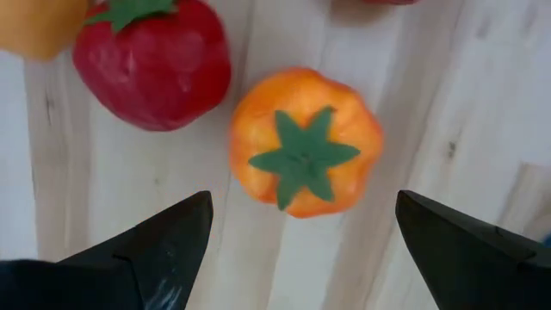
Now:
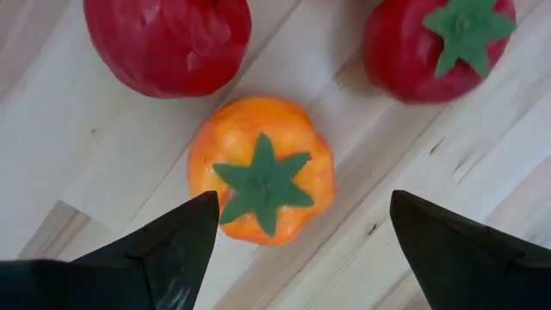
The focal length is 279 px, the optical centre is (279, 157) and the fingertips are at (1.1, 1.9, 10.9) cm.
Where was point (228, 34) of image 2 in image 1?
[200, 39]
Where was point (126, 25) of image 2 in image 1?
[118, 82]
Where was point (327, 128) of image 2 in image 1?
[349, 71]
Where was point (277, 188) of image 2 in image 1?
[316, 154]
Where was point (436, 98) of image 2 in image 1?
out of view
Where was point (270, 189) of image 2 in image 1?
[311, 158]
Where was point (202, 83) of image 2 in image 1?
[206, 94]
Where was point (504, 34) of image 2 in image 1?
out of view
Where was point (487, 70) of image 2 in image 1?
out of view
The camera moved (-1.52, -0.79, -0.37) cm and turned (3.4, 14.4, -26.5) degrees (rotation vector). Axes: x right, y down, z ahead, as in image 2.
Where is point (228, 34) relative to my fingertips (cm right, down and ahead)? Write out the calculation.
Same point in image 1: (200, 39)
Lens distortion: small
Corrected for the turn = (200, 39) rotated by (-3.4, -14.4, 26.5) degrees = (187, 9)
Shift in x = 187 - 228 = -41 px
Pixels from centre = 187 - 279 = -92 px
Depth = (focal length × move right - pixels from centre × move ahead) / shift = (279 × (-1.52) - (-92) × (-0.37)) / (-41) = (-424.08 - 34.04) / (-41) = -458.12 / (-41) = 11.2 cm
Right of the camera = (x - centre x) × depth / focal length = (228 - 279) × 11.2 / 279 = -2.0 cm
Down from the camera = (y - centre y) × depth / focal length = (34 - 157) × 11.2 / 279 = -4.9 cm
Offset = (right, down, depth) - fingertips = (-2.0, -4.9, 11.2) - (1.1, 1.9, 10.9) = (-3.1, -6.8, 0.3) cm
Between the fingers? no
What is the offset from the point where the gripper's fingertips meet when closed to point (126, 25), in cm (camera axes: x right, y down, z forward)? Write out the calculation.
Same point in image 1: (118, 82)
Lens distortion: small
Corrected for the turn = (118, 82) rotated by (-3.4, -14.4, 26.5) degrees = (75, -4)
Shift in x = 75 - 126 = -51 px
Pixels from centre = 75 - 279 = -204 px
Depth = (focal length × move right - pixels from centre × move ahead) / shift = (279 × (-1.52) - (-204) × (-0.37)) / (-51) = (-424.08 - 75.48) / (-51) = -499.56 / (-51) = 9.8 cm
Right of the camera = (x - centre x) × depth / focal length = (126 - 279) × 9.8 / 279 = -5.4 cm
Down from the camera = (y - centre y) × depth / focal length = (25 - 157) × 9.8 / 279 = -4.6 cm
Offset = (right, down, depth) - fingertips = (-5.4, -4.6, 9.8) - (1.1, 1.9, 10.9) = (-6.5, -6.5, -1.1) cm
Between the fingers? no
